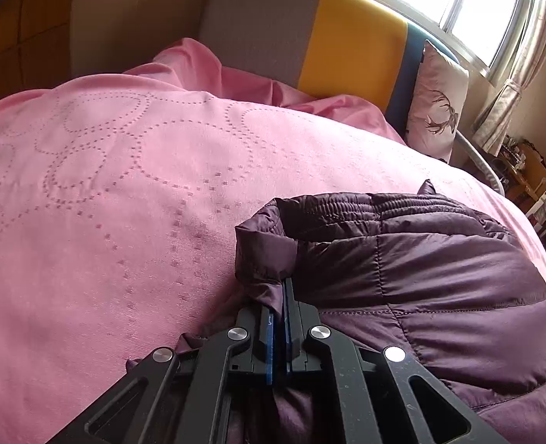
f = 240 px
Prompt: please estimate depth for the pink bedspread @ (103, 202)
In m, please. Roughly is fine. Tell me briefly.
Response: 0.13 m or so.

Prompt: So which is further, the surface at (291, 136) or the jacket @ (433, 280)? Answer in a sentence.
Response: The surface at (291, 136) is the more distant one.

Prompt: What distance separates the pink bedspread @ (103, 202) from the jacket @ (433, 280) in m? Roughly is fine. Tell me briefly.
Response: 0.20 m

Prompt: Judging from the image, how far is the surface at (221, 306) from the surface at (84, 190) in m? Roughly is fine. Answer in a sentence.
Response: I'd say 0.12 m.

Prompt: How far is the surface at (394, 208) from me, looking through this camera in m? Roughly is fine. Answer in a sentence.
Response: It's about 0.13 m away.

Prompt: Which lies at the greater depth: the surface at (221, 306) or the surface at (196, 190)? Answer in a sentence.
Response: The surface at (196, 190) is further away.

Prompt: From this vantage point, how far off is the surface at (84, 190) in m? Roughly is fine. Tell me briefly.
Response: 0.13 m from the camera.

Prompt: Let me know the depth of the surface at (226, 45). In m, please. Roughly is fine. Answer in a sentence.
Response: I'd estimate 0.61 m.

